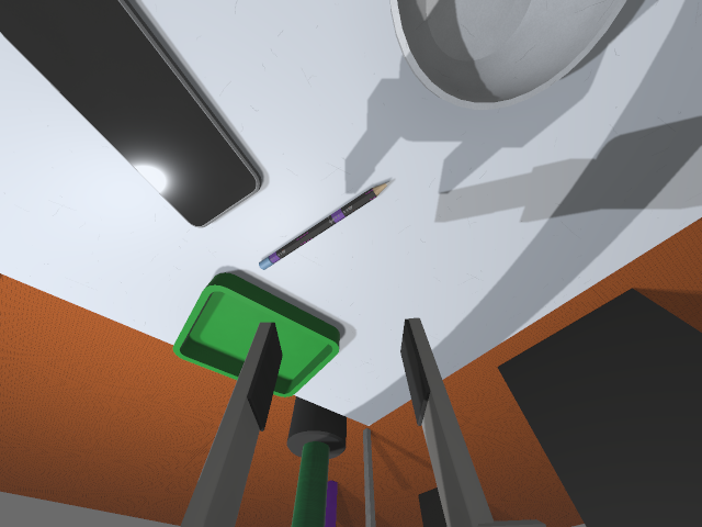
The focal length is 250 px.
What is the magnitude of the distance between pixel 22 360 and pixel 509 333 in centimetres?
234.2

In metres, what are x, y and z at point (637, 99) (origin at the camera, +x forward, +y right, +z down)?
(0.164, 0.187, -0.107)

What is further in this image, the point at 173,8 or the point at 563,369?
the point at 563,369

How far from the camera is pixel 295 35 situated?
14.9 cm

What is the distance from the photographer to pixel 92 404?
162.8cm

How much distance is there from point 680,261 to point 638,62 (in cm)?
148.4

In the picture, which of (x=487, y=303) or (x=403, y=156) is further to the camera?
(x=487, y=303)

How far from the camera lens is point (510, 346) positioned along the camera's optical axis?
1.314 m

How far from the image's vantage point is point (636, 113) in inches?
6.64

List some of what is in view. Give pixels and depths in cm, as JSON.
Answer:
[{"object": "pencil", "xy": [323, 225], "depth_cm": 20.4}, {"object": "tray", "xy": [238, 325], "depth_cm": 27.0}, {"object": "phone", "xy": [134, 100], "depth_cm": 15.9}]

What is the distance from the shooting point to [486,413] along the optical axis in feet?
5.425

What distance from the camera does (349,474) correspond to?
2.182 meters

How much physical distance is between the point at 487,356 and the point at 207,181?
1.547 meters

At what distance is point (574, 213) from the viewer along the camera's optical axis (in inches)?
8.08

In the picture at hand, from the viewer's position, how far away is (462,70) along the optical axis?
150 millimetres

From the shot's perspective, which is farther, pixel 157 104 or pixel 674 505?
pixel 674 505

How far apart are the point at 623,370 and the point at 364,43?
146.9cm

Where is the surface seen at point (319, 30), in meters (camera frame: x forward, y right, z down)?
(0.148, -0.018, -0.137)
